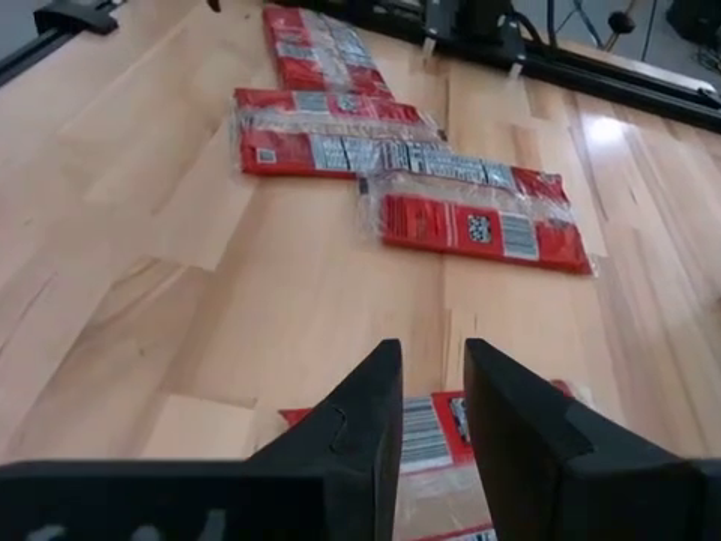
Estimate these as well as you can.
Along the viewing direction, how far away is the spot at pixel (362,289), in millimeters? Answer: 296 millimeters, roughly.
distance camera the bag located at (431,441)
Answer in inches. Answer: Close to 9.0 inches.
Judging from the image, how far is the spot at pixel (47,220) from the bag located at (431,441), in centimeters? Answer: Roughly 24.2 centimeters in a straight line.
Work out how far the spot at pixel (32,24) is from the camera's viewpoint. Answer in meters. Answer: Roughly 0.415 meters.
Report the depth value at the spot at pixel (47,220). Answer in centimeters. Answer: Around 28.3 centimeters.
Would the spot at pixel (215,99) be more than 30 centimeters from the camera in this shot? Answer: yes
